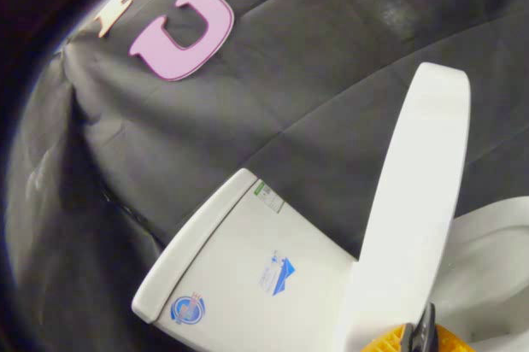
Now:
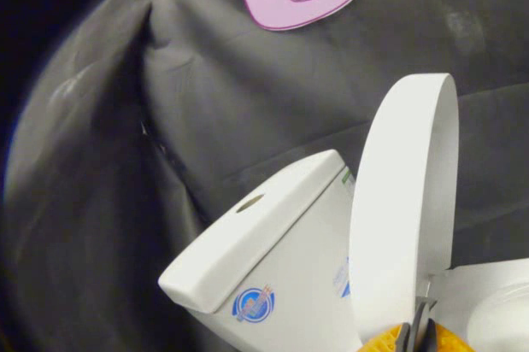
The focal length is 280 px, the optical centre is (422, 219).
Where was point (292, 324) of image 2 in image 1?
[231, 324]
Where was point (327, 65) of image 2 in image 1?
[230, 94]
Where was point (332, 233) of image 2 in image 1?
[251, 241]
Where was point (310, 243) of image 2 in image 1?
[229, 252]
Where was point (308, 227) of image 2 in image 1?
[224, 239]
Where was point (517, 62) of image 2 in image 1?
[403, 33]
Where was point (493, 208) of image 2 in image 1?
hidden
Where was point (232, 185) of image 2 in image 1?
hidden
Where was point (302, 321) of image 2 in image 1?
[236, 323]
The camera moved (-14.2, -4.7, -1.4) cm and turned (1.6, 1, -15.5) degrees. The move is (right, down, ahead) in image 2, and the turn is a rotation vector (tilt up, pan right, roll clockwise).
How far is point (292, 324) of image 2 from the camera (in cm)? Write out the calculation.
Match in image 1: (231, 324)
Lens distortion: too large to triangulate
Depth by eye ≈ 27.8 cm
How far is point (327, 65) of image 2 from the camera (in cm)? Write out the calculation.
Match in image 1: (230, 94)
Lens distortion: too large to triangulate
Depth by eye ≈ 47.7 cm
